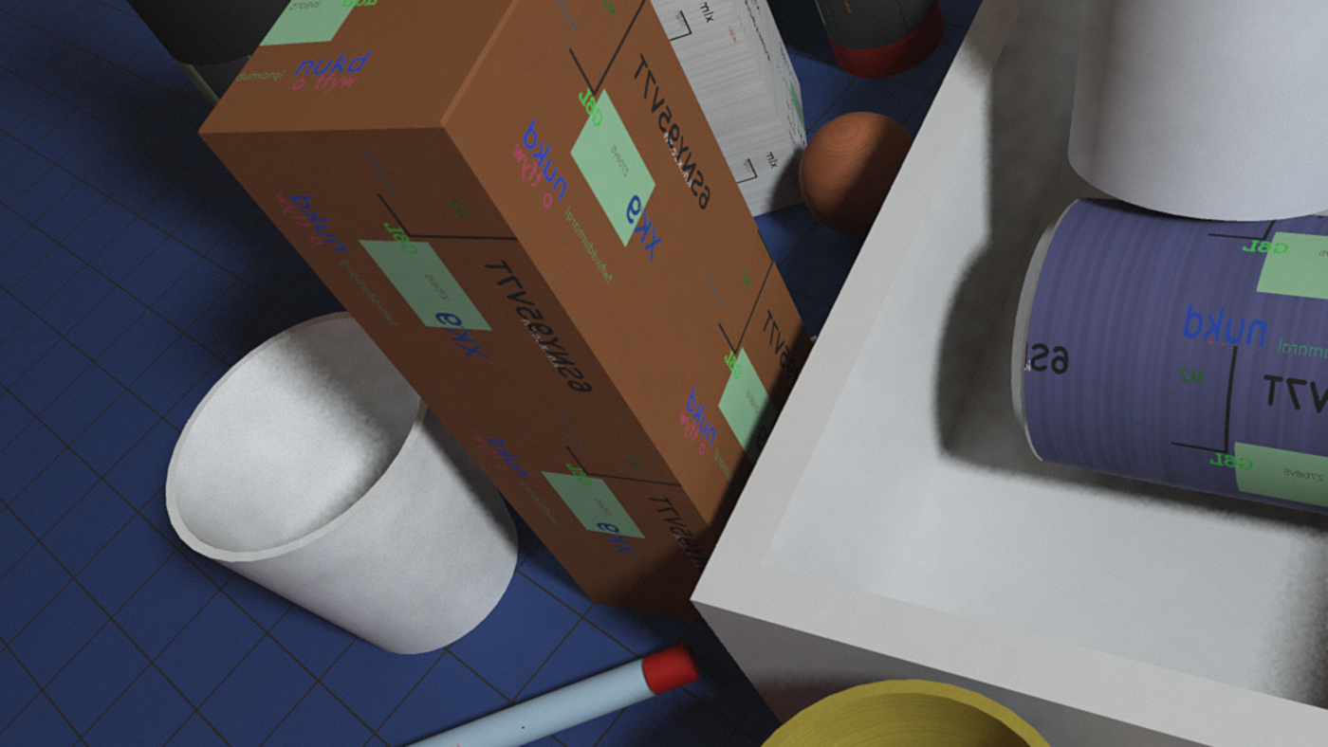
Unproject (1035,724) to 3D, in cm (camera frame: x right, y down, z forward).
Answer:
(8.1, 7.6, 30.1)

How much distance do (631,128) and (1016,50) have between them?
163 millimetres

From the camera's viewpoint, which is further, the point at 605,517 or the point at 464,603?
the point at 464,603

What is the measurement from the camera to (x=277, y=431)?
454 mm

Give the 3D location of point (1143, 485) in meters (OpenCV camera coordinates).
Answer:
(0.135, 0.032, 0.389)

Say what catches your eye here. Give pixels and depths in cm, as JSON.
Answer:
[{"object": "box", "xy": [535, 259], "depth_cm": 28.5}]

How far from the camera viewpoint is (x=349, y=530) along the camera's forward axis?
0.384 meters

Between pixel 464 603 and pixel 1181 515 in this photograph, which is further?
pixel 464 603

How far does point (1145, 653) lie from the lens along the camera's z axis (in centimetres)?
35.9

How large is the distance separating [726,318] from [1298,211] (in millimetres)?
144

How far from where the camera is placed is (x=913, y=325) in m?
0.387

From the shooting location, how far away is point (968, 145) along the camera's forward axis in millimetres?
402

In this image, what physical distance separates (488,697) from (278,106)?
21.7 cm

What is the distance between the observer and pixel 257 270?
61.9 centimetres

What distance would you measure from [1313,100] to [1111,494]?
0.397ft

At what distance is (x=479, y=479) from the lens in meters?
0.433

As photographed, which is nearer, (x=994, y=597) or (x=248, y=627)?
(x=994, y=597)

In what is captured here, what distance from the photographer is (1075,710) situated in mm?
284
